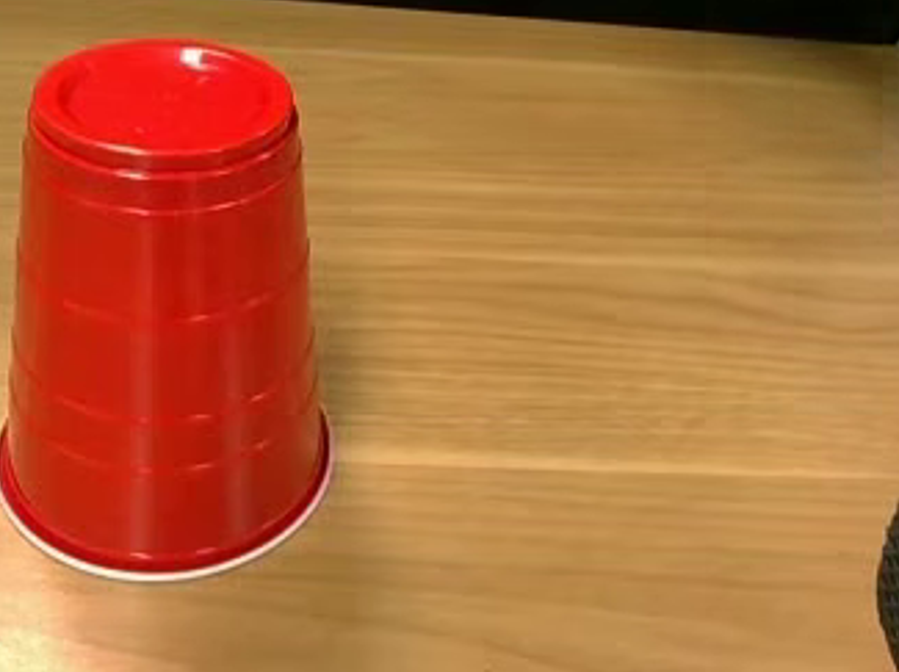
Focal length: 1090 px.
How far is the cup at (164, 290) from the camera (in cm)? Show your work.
Physical size ≈ 13.6 cm
Edge pixels: (164, 42), (164, 579)
Size in the image = 579 - 42 = 537 px
Depth = focal length * physical size / size in the image = 1090 * 13.6 / 537 = 27.6 cm
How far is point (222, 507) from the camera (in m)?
0.275
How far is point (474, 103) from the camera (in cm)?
52.5
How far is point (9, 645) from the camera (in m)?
0.252
